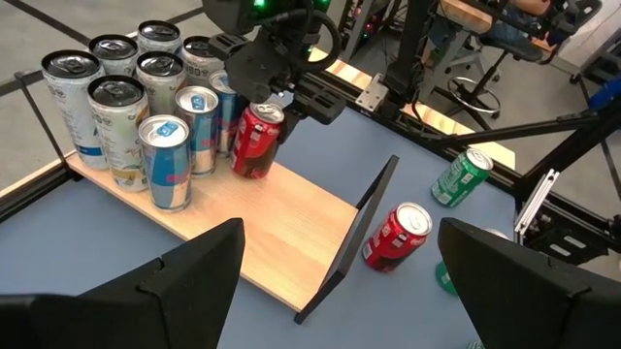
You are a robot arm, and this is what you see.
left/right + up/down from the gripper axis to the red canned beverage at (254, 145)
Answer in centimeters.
left by 9.2 cm / down by 5.2 cm
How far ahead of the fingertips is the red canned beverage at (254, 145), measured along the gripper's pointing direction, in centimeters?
32.5 cm
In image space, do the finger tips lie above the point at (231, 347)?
yes
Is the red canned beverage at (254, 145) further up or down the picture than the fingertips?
up
